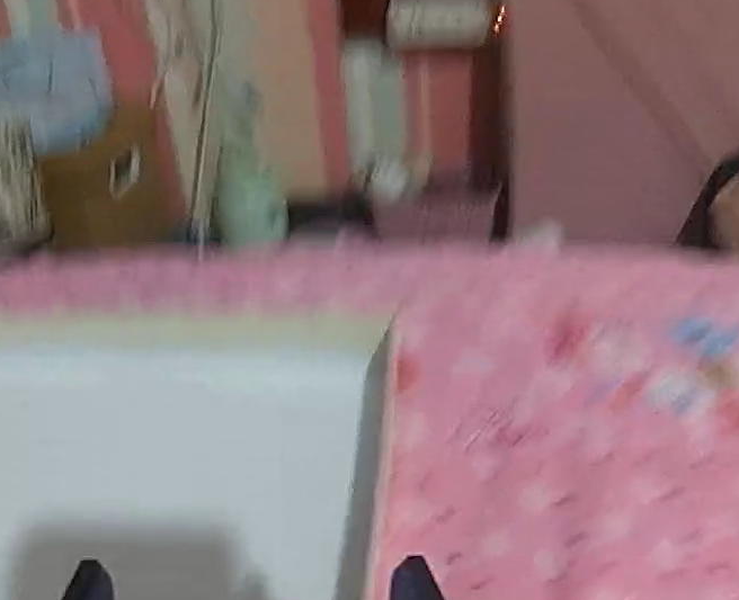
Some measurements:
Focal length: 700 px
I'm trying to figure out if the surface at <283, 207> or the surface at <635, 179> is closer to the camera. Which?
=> Closer: the surface at <635, 179>
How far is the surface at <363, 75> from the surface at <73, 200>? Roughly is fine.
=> Best guess: 47 cm.
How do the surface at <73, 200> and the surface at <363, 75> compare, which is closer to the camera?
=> The surface at <73, 200> is closer.
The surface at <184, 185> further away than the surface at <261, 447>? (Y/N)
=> Y
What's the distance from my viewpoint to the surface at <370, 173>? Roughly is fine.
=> Looks like 108 cm.
